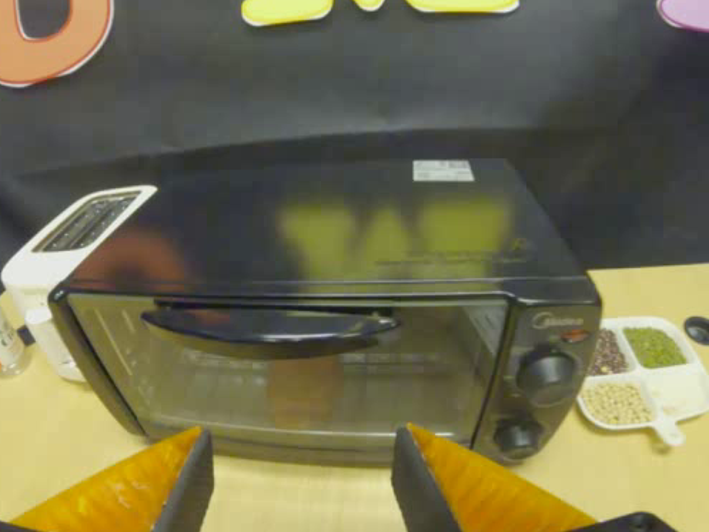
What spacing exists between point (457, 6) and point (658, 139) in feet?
1.185

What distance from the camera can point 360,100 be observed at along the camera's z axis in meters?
0.552

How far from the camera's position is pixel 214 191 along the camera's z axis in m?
0.386

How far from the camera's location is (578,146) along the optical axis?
563 millimetres

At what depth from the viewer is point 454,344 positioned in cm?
24.2

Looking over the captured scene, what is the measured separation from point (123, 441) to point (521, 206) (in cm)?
41.0

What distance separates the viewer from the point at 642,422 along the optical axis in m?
0.323

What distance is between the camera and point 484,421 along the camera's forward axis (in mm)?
280

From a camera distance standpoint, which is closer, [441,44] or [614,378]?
[614,378]

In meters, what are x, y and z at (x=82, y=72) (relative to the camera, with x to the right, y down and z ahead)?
(-0.388, -0.324, 0.522)

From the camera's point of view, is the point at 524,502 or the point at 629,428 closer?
the point at 524,502

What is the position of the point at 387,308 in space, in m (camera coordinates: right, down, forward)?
(0.016, 0.024, 0.227)

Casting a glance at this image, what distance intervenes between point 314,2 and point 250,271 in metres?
0.449

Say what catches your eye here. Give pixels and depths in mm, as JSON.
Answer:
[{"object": "black cloth wall", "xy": [270, 93], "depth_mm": 550}]

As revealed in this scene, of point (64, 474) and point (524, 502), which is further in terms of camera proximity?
point (64, 474)

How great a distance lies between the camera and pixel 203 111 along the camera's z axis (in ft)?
1.839

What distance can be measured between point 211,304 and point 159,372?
3.95 inches

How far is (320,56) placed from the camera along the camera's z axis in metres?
0.524
